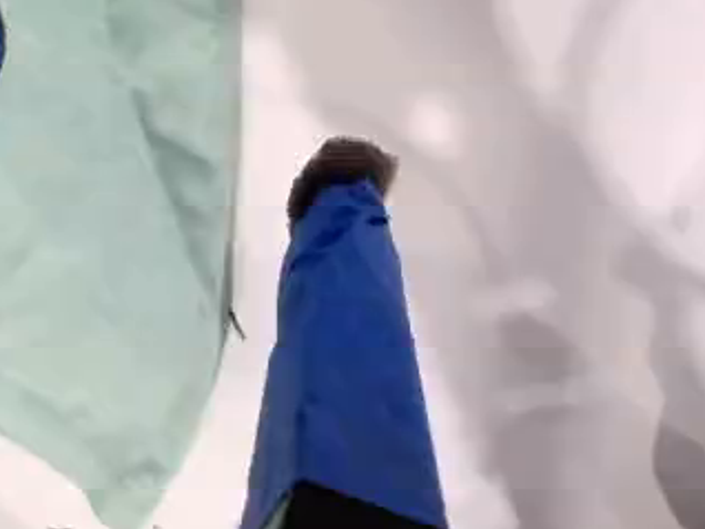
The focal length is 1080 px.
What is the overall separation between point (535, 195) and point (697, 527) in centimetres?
10.7

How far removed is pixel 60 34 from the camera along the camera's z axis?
0.303 metres

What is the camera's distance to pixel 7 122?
1.076 ft

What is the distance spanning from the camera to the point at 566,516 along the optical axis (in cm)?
33.0

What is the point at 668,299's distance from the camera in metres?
0.302

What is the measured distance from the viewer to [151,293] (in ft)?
1.143

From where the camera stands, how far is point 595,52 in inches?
11.06

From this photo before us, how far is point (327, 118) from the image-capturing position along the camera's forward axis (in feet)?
1.032

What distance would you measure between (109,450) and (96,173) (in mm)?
103

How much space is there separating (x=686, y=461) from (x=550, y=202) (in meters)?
0.084

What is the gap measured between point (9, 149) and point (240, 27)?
0.089 meters

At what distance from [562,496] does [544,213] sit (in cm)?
8.8

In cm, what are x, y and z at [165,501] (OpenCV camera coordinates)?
(-6.5, 8.3, 37.4)

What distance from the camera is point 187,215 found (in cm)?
33.5

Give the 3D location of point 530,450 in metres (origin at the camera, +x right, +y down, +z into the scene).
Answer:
(0.053, 0.056, 0.328)

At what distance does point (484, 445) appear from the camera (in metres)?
0.332

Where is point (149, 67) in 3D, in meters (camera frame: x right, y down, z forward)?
(-0.057, -0.056, 0.304)

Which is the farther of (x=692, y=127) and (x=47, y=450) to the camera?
(x=47, y=450)

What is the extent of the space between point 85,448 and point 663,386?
0.646 ft
